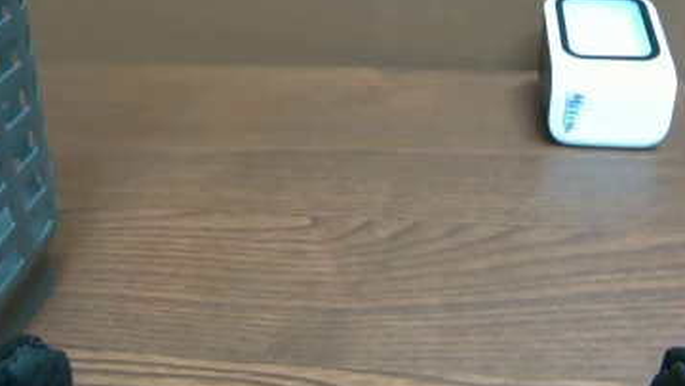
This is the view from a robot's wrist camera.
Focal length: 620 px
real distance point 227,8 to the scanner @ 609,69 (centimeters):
38.4
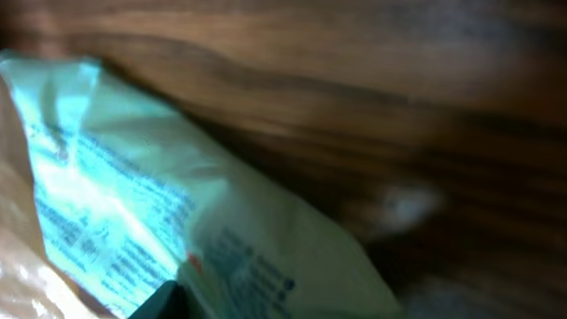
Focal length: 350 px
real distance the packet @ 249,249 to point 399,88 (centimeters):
4.3
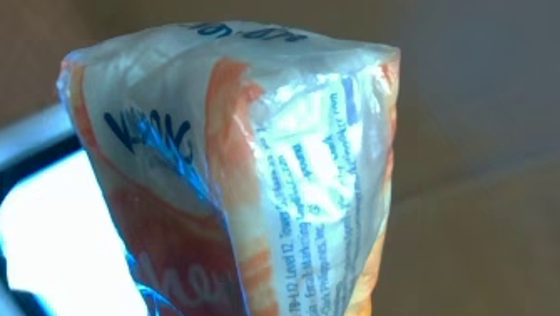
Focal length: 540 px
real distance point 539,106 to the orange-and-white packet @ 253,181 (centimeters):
15.1
